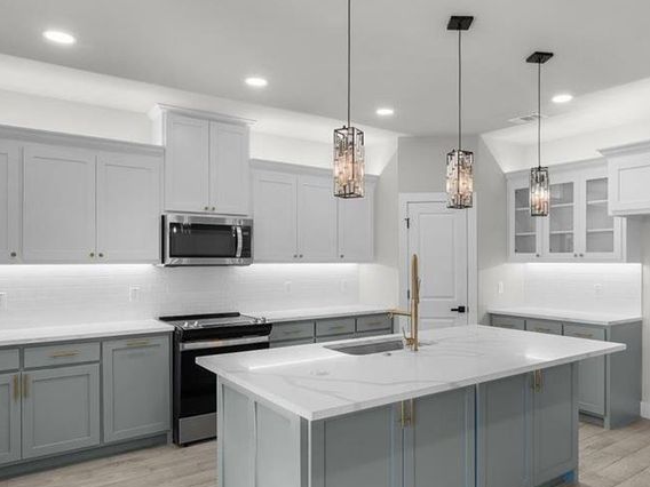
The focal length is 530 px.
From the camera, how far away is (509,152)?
6055 millimetres

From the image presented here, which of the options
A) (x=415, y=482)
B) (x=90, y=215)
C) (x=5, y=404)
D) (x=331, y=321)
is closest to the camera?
(x=415, y=482)

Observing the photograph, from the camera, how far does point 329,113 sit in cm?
469

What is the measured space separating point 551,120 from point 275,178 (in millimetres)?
2815

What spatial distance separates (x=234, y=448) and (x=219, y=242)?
241cm

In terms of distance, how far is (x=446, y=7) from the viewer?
9.02 feet

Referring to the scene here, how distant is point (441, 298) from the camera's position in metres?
5.63

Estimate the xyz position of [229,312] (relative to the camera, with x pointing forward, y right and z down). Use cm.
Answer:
(529, -93, 69)

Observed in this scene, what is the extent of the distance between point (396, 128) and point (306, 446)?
12.3 feet

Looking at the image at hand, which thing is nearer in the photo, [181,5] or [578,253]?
[181,5]

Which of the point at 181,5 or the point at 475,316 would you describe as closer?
the point at 181,5

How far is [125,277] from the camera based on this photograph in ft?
15.9

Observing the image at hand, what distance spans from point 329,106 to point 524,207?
8.44 ft

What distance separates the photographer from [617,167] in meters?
4.57

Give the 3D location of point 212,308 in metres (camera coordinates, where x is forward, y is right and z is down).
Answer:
(5.25, -1.09, 0.64)

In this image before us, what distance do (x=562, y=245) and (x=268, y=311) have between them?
3.14 m

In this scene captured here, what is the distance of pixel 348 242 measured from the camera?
19.1ft

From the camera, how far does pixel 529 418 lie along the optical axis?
3.05 meters

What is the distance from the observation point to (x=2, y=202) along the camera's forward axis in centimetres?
409

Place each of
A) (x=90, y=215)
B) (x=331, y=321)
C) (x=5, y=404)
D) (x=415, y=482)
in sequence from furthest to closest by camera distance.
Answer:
(x=331, y=321)
(x=90, y=215)
(x=5, y=404)
(x=415, y=482)

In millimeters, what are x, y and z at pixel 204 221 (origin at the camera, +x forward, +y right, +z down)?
(4853, -1069, -195)

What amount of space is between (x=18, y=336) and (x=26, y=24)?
210 centimetres
